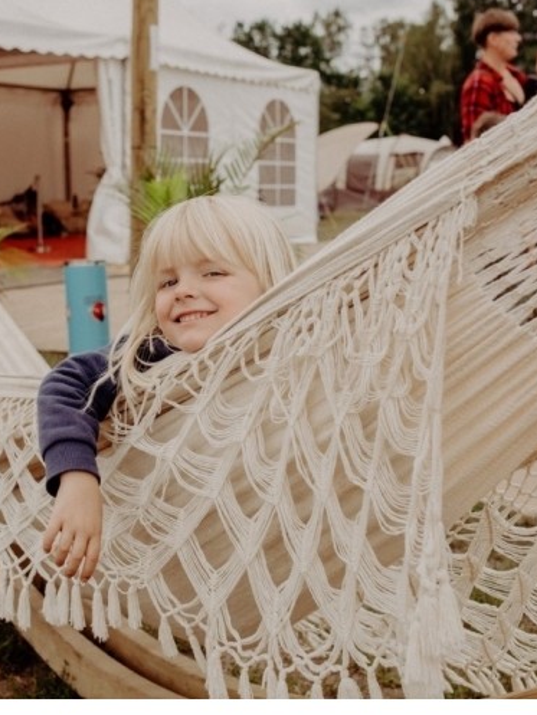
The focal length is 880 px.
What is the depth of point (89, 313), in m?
2.764
